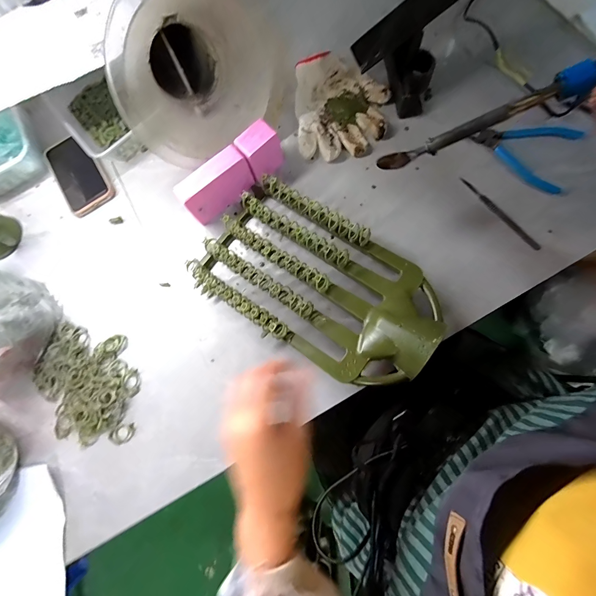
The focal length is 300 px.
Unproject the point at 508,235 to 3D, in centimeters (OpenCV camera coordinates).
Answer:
(29.1, -8.7, 42.1)

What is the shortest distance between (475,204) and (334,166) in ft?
0.71

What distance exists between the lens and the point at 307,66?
1.619 feet

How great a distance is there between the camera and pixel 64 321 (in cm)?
46.4

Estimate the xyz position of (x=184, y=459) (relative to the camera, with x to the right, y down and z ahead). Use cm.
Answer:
(-15.2, 21.6, 40.5)

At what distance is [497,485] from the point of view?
0.21 meters

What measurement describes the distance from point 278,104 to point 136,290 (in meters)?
0.36

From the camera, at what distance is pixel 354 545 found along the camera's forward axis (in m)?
0.45

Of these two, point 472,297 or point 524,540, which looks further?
point 472,297

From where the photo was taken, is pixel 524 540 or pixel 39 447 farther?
pixel 39 447

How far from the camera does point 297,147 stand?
0.49m

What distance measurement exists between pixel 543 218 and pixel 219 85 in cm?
52.5

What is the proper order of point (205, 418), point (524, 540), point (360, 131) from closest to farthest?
point (524, 540) < point (205, 418) < point (360, 131)

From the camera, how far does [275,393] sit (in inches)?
11.87

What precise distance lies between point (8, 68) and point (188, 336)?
0.50 m

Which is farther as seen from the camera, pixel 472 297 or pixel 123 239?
pixel 123 239

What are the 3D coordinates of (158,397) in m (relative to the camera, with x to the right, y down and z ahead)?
(-0.197, 0.140, 0.424)

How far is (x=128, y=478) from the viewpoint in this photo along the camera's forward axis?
40.5 cm

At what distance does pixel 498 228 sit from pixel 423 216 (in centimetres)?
10.1

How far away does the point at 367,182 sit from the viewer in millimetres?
468

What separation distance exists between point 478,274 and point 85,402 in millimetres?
569

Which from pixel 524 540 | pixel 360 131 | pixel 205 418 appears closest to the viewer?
pixel 524 540

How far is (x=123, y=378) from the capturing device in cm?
43.1
